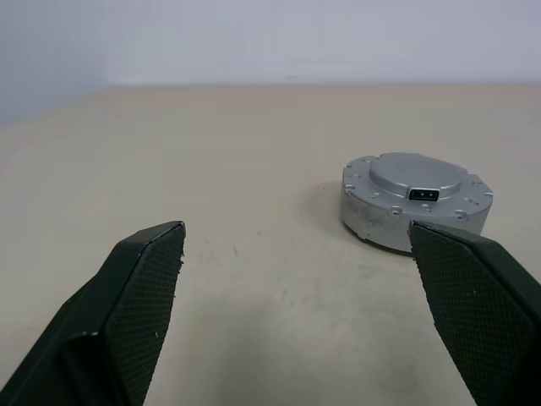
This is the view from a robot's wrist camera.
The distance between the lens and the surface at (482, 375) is 6.9 centimeters.
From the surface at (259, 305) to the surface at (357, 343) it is 4.8 centimeters.
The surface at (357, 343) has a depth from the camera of 14.1 centimeters.
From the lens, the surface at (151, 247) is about 7.6 centimeters away.
